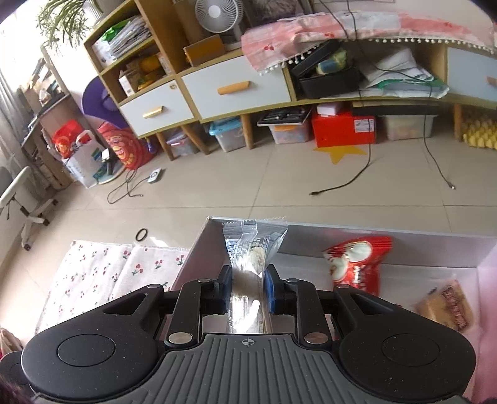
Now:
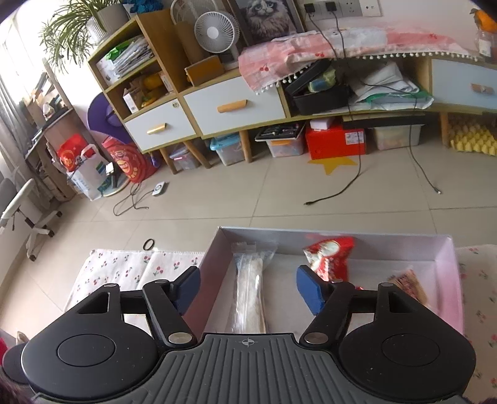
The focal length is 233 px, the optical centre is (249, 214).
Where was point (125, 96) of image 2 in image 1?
[121, 79]
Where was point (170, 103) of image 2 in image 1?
[167, 85]
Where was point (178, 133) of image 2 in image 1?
[175, 116]
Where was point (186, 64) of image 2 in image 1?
[185, 44]
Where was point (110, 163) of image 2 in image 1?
[106, 149]
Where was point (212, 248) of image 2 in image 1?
[200, 243]
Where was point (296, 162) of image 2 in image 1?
[300, 150]
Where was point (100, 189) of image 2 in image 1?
[95, 176]
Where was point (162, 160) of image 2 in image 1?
[158, 146]
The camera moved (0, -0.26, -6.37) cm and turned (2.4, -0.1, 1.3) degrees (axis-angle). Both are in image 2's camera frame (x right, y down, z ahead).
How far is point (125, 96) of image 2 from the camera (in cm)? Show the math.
Match in image 1: (121, 79)
Lens distortion: too large to triangulate
Depth ≈ 87.3 cm
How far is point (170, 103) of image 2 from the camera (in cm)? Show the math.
Match in image 1: (167, 85)
Lens distortion: too large to triangulate
Depth ≈ 83.4 cm
